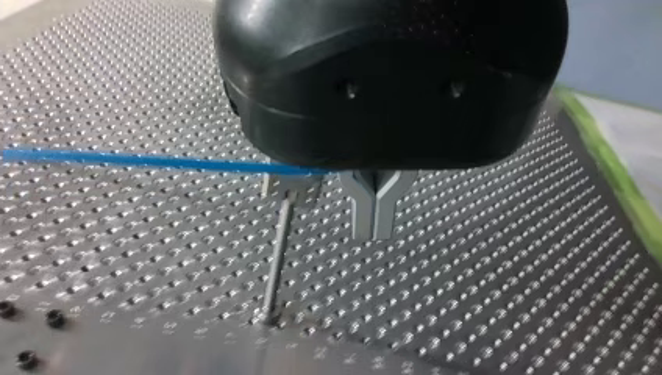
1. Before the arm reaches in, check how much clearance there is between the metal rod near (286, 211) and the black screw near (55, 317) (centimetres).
12.1
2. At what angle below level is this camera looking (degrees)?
35
